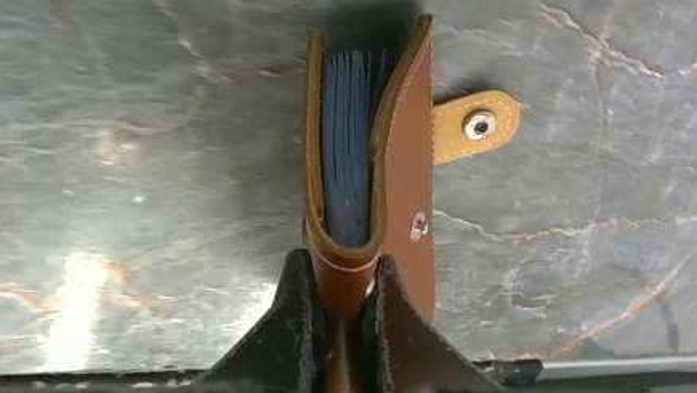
If we only count the gripper's forward direction, how far is the wallet from the fingertips? 1.0 centimeters
How big is the sideways gap from the hand to the wallet, and which way? 0.7 centimeters right
